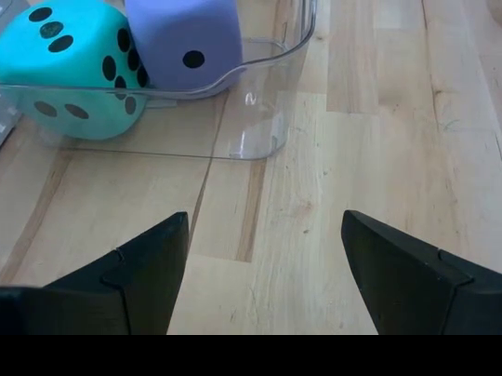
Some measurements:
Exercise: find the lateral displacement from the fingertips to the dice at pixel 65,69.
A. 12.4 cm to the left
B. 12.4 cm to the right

A. 12.4 cm to the left

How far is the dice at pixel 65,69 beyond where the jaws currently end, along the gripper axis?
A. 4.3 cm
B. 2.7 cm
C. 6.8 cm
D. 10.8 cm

D. 10.8 cm

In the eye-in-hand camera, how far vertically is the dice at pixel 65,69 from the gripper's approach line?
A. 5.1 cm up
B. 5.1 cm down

A. 5.1 cm up

